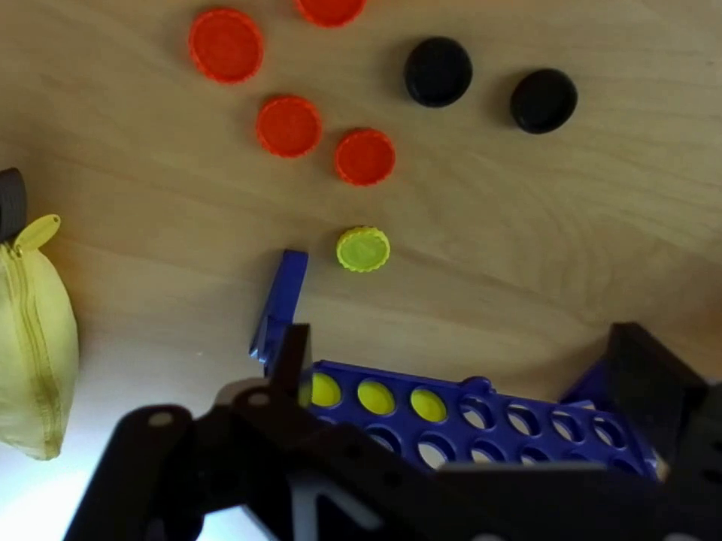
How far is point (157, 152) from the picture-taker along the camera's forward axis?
0.281 meters

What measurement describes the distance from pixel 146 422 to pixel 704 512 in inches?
3.62

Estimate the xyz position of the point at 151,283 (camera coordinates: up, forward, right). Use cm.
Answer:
(-0.8, 34.2, -13.0)

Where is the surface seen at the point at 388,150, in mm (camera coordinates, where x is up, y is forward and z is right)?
(62, 287, 14)

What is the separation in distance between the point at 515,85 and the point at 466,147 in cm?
3.9

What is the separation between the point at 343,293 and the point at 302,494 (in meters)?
0.269

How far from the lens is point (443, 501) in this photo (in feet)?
0.254

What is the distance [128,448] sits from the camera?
0.321ft

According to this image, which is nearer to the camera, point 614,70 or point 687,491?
point 687,491

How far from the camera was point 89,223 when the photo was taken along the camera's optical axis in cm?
30.8

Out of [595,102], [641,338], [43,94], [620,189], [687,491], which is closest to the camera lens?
[687,491]

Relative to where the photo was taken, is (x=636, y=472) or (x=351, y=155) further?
(x=636, y=472)

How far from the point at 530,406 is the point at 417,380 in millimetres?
85

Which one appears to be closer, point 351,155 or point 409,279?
point 351,155

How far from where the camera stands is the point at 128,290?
1.130ft

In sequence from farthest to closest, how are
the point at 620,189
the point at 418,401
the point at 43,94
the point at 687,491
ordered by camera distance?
the point at 418,401 > the point at 620,189 > the point at 43,94 > the point at 687,491

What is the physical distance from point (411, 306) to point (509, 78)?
163 millimetres

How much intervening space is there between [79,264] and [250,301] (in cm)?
10.3

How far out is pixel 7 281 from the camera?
0.908 ft

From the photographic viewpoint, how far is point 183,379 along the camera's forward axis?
409 millimetres

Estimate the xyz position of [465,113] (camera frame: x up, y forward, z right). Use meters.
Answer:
(0.080, 0.281, 0.053)

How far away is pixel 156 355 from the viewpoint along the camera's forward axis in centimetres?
38.8

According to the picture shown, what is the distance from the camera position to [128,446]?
9.8cm
